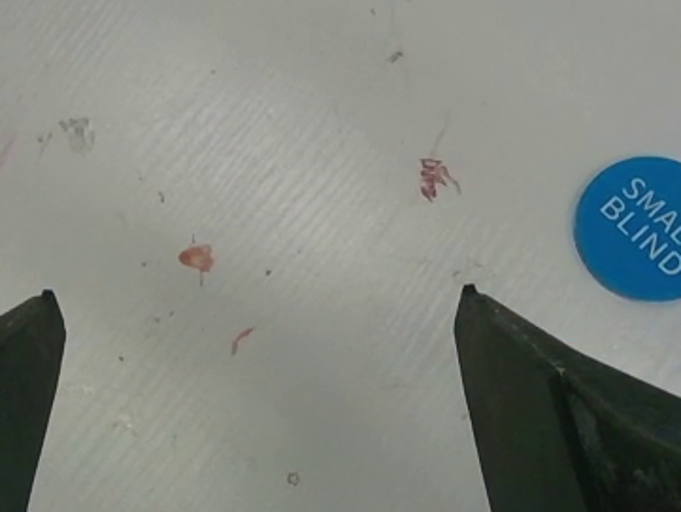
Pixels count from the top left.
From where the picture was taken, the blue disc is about 25.2 cm away.
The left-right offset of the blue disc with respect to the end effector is 13.2 cm to the right.
